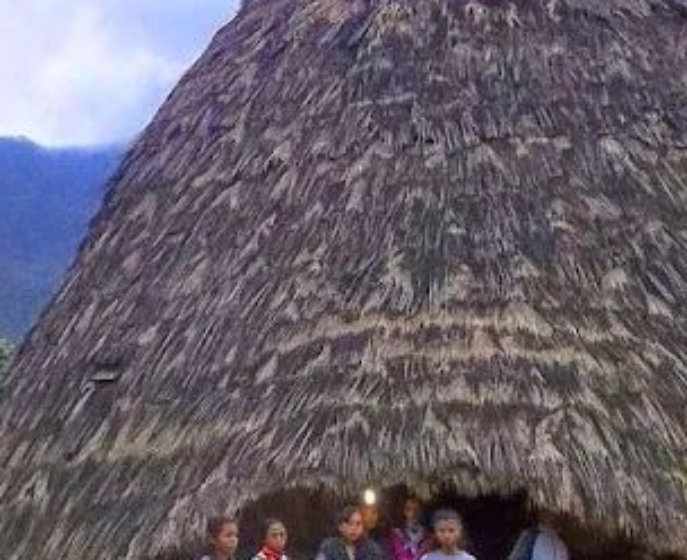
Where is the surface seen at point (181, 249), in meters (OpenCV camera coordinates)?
(-1.13, -0.21, 10.38)

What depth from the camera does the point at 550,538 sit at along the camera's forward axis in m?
8.11

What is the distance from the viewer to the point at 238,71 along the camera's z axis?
38.0 ft

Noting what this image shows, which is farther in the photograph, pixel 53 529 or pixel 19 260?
pixel 19 260

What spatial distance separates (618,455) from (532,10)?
12.7ft

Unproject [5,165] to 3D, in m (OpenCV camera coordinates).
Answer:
(-18.18, -6.15, 79.85)

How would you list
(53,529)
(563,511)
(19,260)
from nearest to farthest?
(563,511) → (53,529) → (19,260)

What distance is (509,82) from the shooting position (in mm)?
10168

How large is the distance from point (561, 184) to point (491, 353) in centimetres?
155

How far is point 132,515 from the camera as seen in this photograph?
878cm

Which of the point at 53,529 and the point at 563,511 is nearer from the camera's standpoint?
the point at 563,511

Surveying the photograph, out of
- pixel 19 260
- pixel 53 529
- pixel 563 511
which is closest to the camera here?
pixel 563 511

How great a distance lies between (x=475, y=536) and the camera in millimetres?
9360

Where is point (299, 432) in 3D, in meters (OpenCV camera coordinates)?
(-0.25, 0.85, 8.33)

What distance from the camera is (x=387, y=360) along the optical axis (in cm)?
856

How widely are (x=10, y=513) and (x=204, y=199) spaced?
2.56 meters

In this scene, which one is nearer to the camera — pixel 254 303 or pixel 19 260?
pixel 254 303

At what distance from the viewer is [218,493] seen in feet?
27.2

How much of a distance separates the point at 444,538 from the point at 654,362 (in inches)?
81.3

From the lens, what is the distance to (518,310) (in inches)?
344

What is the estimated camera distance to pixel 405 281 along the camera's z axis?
8.95 m

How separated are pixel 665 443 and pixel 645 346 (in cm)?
70

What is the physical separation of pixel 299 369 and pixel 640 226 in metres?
2.37
